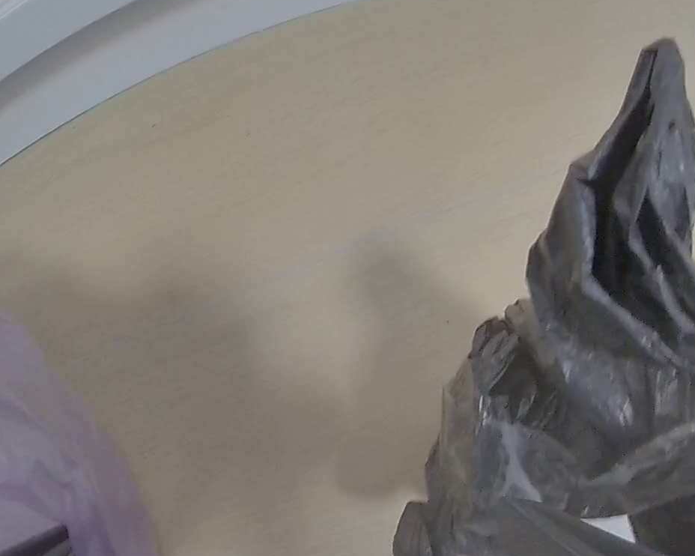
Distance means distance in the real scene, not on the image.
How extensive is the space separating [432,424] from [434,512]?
81 mm

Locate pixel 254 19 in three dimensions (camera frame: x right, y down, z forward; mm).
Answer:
(-83, -247, 326)

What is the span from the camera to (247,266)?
0.233 m

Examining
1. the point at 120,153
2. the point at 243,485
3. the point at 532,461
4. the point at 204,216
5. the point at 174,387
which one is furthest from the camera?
the point at 120,153

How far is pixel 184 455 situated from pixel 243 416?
42 millimetres

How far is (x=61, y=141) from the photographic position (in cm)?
30.5

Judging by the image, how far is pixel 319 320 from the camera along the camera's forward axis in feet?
0.708

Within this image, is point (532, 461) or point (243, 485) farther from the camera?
point (243, 485)

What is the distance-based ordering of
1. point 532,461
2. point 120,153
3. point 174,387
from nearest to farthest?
point 532,461
point 174,387
point 120,153

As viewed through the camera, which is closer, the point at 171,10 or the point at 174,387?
the point at 174,387

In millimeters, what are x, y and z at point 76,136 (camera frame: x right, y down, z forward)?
(-251, -140, 305)

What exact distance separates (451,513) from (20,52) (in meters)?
0.433

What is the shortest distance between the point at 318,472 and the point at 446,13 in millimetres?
392

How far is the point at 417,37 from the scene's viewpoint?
0.312 m

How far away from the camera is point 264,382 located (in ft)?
0.671

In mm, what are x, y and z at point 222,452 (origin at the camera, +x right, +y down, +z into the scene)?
(-67, 94, 191)

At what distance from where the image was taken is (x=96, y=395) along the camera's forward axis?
0.208m

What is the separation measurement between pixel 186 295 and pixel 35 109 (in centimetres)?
27.4

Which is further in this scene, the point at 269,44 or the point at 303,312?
the point at 269,44

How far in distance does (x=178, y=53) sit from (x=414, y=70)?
217 mm

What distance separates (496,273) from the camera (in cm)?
22.0

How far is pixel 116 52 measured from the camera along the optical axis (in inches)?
11.49

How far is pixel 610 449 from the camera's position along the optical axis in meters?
0.075
